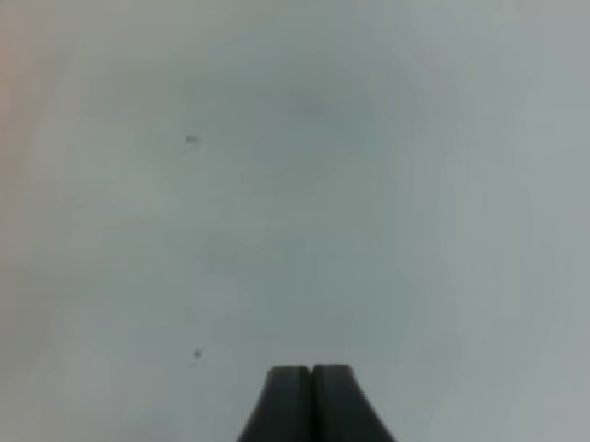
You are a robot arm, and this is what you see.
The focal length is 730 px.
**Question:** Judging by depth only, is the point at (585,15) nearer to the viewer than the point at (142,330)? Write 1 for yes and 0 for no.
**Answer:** 0

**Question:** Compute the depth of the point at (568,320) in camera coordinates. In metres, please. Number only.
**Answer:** 0.402

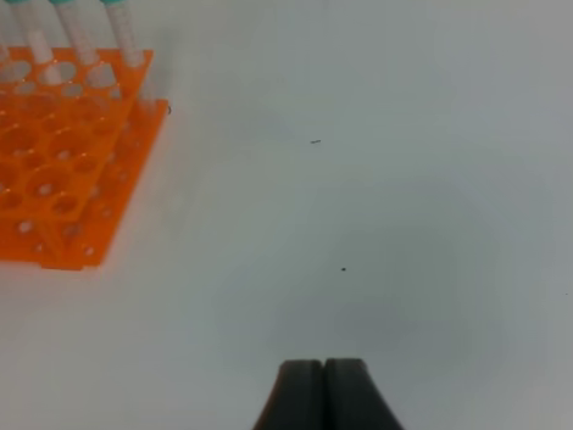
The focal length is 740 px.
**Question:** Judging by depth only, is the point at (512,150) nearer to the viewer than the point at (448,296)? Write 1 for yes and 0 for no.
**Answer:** 0

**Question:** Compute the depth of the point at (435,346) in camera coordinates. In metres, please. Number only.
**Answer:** 0.433

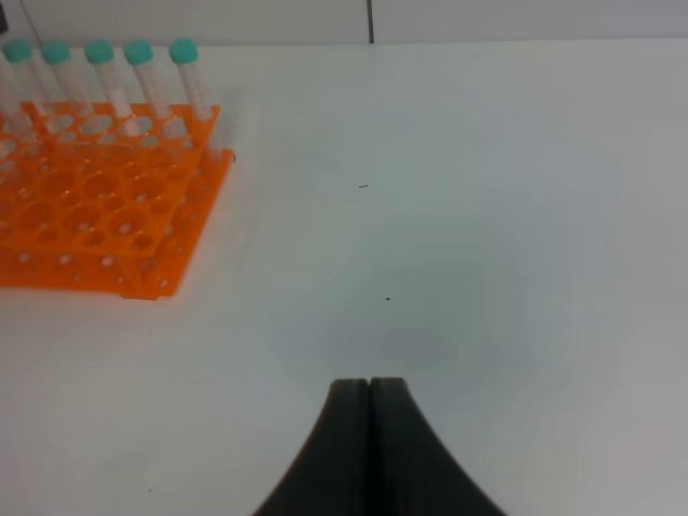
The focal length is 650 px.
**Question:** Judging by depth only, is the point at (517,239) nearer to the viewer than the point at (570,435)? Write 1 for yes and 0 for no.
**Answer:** 0

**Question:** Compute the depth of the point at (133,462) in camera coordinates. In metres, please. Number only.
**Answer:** 0.409

